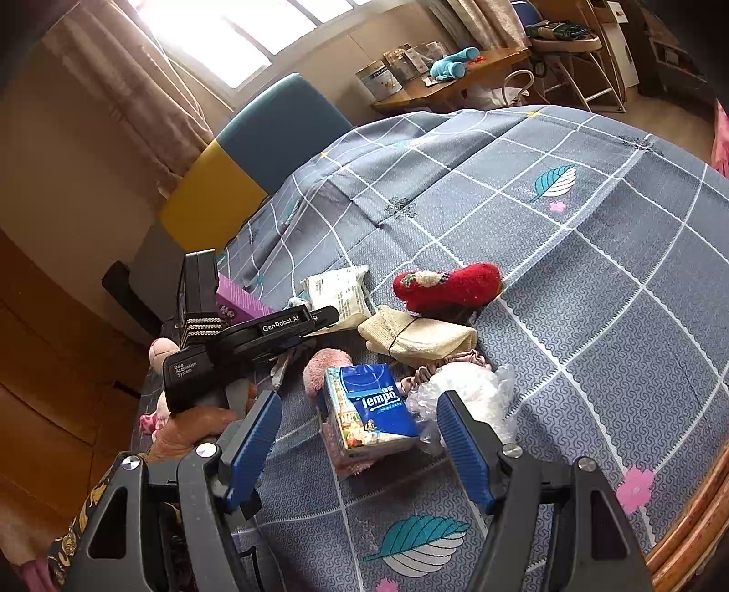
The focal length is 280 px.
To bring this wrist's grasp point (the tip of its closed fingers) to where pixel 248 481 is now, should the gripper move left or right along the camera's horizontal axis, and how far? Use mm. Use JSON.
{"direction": "left", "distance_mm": 36}

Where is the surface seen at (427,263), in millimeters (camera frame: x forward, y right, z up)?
(292, 74, 59)

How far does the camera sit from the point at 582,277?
0.172m

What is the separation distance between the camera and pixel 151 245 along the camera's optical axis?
0.877m

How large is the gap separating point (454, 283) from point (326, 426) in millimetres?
156

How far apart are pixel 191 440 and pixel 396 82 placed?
125.8 cm

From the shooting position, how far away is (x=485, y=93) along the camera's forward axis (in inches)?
24.31

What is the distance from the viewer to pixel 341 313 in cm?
29.4

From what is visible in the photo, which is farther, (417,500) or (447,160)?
(447,160)

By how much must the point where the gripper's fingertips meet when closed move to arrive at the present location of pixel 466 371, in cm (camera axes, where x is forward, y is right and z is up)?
(2.7, 6.4, 0.5)

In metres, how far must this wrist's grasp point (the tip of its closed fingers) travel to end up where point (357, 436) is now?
0.053

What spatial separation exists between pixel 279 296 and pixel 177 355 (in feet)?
1.066

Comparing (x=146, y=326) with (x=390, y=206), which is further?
(x=146, y=326)

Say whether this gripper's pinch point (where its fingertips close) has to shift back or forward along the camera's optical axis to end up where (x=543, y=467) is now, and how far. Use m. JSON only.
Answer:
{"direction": "back", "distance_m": 0.064}

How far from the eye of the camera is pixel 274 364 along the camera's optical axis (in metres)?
0.375

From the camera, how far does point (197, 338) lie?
0.556 ft

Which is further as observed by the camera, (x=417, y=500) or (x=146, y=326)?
(x=146, y=326)

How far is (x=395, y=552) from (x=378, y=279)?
0.282m

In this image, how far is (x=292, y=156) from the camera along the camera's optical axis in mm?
795

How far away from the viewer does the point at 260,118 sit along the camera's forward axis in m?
0.716

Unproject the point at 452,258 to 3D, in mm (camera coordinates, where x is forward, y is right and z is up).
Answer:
(277, 99, 63)

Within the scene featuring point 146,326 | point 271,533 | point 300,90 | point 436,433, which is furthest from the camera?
point 146,326

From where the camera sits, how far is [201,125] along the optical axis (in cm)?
74.2

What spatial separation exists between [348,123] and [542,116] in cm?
66.9

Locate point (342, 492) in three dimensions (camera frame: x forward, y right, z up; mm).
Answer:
(207, -14, -150)

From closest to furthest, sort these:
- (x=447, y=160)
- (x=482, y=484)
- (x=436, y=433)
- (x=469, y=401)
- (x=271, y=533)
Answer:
(x=482, y=484) < (x=469, y=401) < (x=436, y=433) < (x=271, y=533) < (x=447, y=160)

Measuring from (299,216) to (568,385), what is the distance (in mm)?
543
